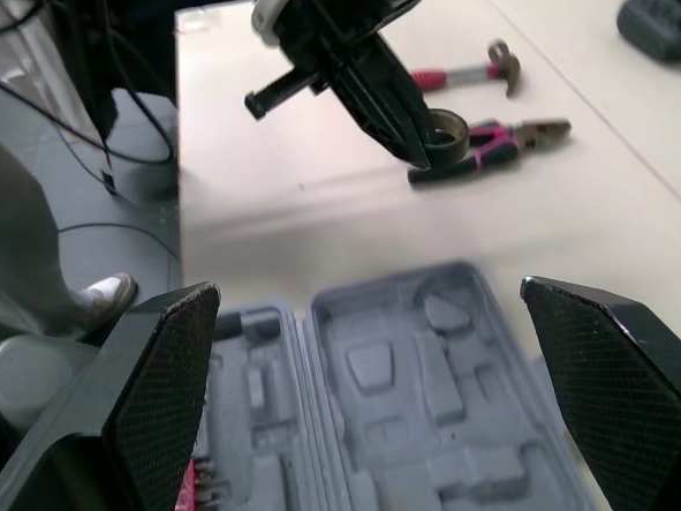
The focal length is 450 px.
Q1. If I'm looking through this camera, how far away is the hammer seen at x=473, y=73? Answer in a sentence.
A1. In this image, the depth of the hammer seen at x=473, y=73 is roughly 45.4 cm.

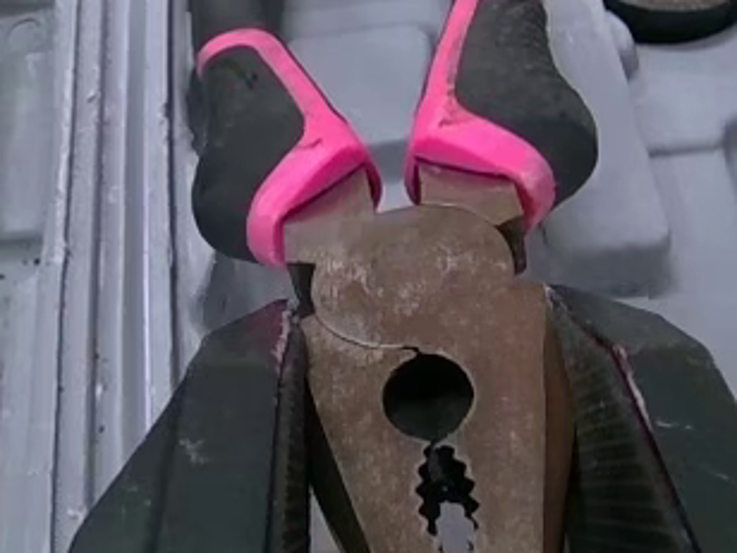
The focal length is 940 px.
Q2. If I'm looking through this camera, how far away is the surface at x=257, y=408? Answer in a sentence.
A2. In this image, the depth of the surface at x=257, y=408 is roughly 7.5 cm.

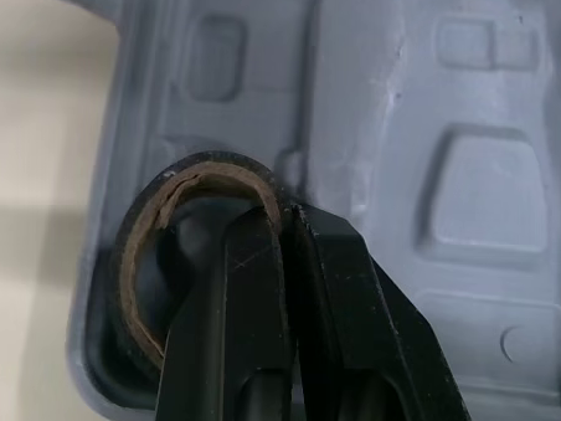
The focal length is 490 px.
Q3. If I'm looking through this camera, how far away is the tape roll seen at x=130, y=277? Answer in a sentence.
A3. In this image, the depth of the tape roll seen at x=130, y=277 is roughly 9.1 cm.

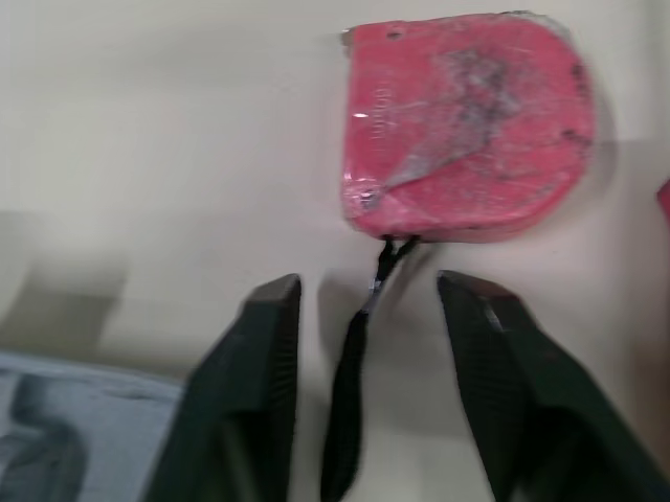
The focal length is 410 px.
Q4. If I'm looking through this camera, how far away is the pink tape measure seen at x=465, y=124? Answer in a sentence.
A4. In this image, the depth of the pink tape measure seen at x=465, y=124 is roughly 9.6 cm.

